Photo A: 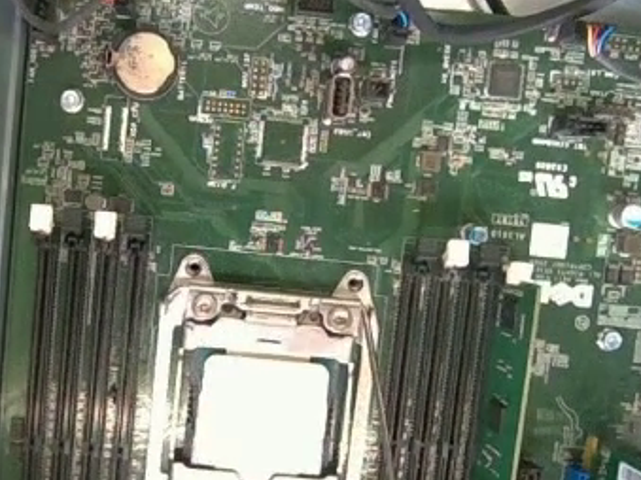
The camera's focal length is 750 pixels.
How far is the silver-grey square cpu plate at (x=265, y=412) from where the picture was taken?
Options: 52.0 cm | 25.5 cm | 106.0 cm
25.5 cm
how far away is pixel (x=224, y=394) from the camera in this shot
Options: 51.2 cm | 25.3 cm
25.3 cm
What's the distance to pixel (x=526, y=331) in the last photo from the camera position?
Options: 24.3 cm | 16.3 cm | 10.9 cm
24.3 cm
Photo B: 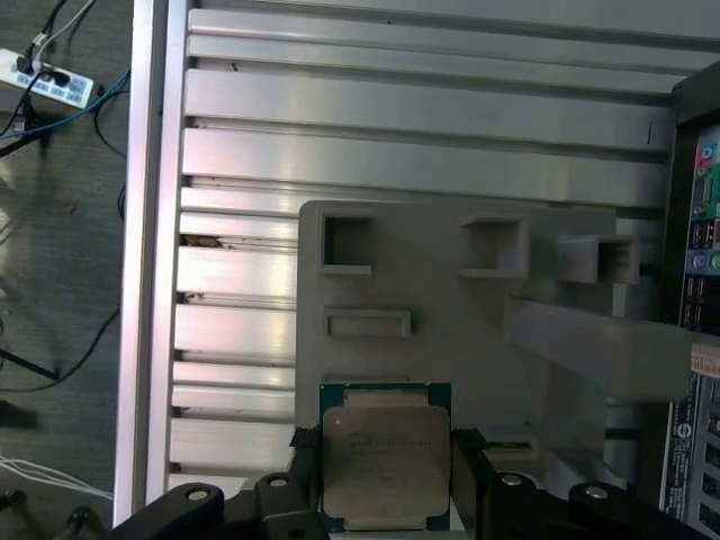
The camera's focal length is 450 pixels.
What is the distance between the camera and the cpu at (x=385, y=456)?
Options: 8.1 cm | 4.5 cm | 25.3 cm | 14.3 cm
14.3 cm
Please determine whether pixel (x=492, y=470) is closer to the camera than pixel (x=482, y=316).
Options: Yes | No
Yes
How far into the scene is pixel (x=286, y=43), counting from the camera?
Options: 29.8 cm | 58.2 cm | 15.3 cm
29.8 cm
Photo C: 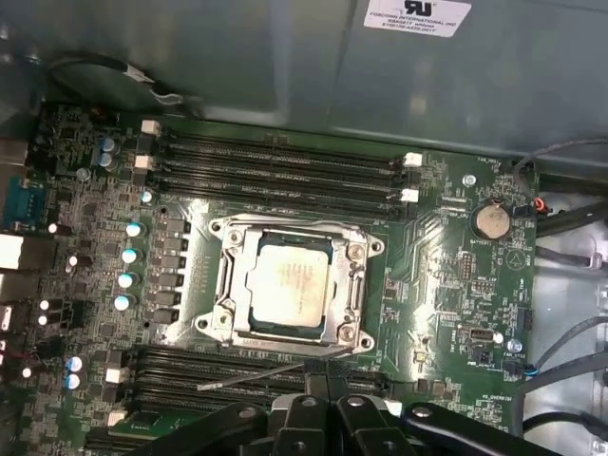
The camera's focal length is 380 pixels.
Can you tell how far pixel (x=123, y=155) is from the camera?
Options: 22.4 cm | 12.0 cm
22.4 cm
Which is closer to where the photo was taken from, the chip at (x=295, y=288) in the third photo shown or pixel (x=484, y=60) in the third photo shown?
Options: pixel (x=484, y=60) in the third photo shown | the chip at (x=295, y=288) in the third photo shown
pixel (x=484, y=60) in the third photo shown
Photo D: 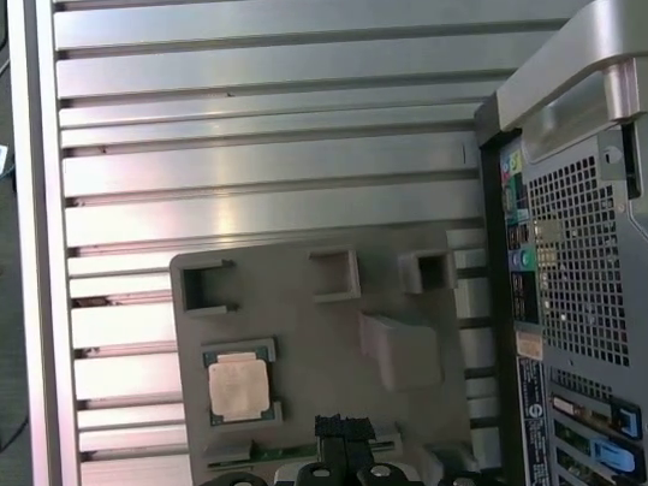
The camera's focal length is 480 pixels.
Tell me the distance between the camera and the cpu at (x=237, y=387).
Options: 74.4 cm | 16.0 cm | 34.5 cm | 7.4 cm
34.5 cm
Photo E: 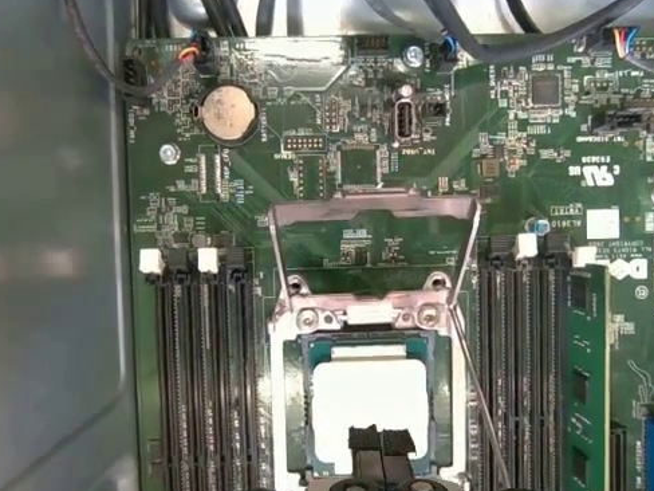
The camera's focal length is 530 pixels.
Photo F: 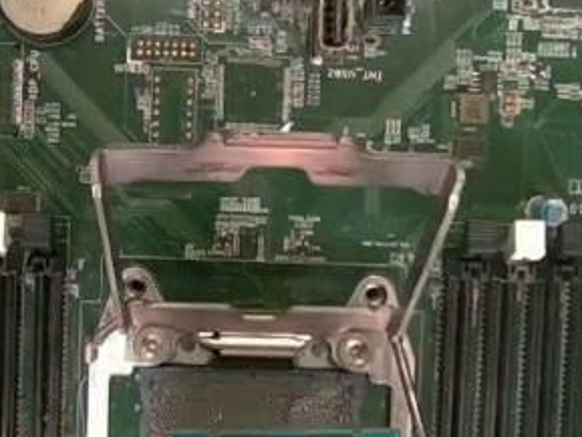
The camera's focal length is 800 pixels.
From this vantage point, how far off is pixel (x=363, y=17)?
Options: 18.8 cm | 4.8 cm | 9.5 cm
18.8 cm
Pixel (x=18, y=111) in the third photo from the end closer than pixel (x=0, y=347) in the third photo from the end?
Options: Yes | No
Yes
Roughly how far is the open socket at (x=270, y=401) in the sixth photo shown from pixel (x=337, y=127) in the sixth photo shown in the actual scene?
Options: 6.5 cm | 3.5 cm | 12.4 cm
6.5 cm
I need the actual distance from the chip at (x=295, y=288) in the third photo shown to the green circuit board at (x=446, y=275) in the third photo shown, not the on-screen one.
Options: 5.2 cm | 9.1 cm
9.1 cm
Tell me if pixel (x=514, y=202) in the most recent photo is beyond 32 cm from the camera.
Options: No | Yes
No
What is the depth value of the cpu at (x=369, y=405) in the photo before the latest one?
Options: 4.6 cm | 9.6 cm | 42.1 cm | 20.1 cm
20.1 cm
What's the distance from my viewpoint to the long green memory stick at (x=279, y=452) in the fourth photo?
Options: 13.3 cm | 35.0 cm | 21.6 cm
35.0 cm
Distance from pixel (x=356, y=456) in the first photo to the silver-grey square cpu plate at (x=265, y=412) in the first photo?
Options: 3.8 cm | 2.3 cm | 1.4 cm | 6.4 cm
3.8 cm
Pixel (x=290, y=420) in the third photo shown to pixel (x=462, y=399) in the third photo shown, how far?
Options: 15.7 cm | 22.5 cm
15.7 cm
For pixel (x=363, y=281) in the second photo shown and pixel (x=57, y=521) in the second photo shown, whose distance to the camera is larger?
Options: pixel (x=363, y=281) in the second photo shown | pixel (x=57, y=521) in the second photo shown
pixel (x=57, y=521) in the second photo shown
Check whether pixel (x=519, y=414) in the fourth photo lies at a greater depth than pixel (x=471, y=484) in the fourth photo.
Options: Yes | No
Yes
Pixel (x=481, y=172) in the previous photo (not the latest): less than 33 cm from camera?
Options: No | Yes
Yes
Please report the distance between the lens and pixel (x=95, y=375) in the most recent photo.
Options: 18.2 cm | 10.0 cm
18.2 cm
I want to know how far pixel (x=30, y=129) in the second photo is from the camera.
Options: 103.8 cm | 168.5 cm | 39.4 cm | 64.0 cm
103.8 cm
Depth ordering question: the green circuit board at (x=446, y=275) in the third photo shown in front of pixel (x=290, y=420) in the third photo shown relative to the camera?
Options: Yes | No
No
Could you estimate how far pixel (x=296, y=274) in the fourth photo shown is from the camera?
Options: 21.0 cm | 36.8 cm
36.8 cm
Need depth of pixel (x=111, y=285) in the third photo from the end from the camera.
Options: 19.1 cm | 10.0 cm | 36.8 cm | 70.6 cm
36.8 cm
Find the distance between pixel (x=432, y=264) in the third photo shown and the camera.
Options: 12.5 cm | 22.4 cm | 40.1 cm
22.4 cm
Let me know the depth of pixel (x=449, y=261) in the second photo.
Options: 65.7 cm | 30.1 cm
30.1 cm
